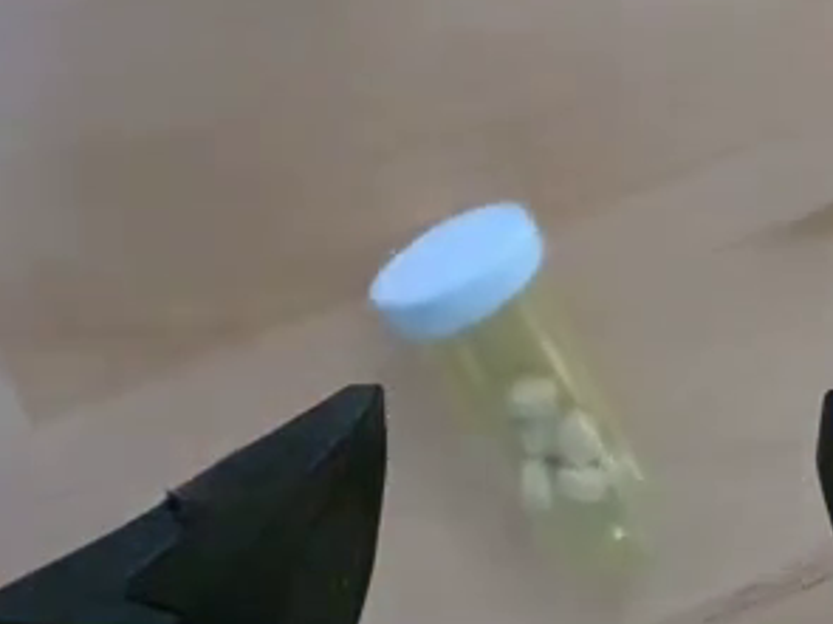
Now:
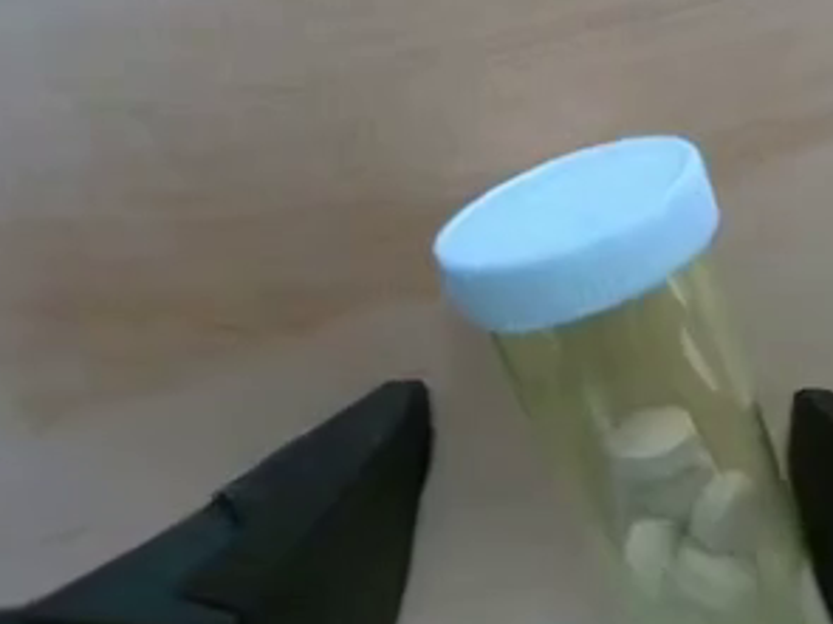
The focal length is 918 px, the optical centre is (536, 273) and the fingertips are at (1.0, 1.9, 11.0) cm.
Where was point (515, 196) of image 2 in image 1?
[421, 251]
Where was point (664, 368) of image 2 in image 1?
[529, 353]
